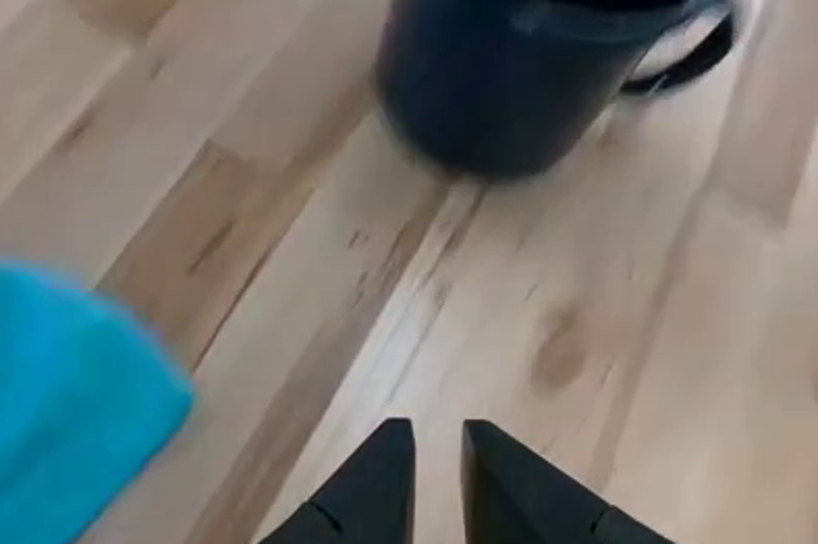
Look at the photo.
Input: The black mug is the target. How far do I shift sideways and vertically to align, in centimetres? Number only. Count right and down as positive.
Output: [+3.2, -6.5]
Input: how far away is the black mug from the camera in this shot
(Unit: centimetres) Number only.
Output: 20.5
